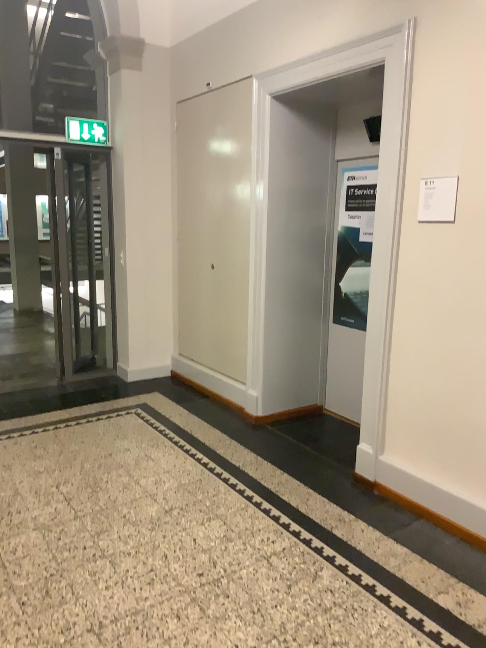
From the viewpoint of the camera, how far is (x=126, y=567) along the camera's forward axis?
7.75 ft

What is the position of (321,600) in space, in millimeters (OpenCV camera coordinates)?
(324, 1154, 2193)

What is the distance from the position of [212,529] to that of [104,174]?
136 inches

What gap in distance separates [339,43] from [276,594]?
2.89 meters

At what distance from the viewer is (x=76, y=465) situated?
3295mm

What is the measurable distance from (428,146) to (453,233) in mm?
458

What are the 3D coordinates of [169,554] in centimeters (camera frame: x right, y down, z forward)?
(-33, 109, 246)

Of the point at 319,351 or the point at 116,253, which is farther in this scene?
the point at 116,253

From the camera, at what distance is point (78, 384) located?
4.78 meters

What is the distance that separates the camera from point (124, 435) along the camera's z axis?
3.78m

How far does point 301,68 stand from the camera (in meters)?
3.33

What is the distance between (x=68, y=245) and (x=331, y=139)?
8.17ft

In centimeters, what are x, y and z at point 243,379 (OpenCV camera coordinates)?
(1, 49, 418)

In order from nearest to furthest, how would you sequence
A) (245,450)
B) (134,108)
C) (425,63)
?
(425,63) < (245,450) < (134,108)

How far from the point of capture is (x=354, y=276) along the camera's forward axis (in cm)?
400

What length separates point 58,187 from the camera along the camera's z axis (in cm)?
473

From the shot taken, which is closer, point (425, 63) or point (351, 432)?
point (425, 63)

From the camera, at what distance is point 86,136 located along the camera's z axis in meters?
4.73

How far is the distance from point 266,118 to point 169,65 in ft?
5.31

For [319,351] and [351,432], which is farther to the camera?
[319,351]

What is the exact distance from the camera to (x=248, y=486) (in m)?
3.10

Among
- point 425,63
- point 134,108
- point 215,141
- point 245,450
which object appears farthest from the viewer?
point 134,108

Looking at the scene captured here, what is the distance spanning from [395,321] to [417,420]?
0.54 meters
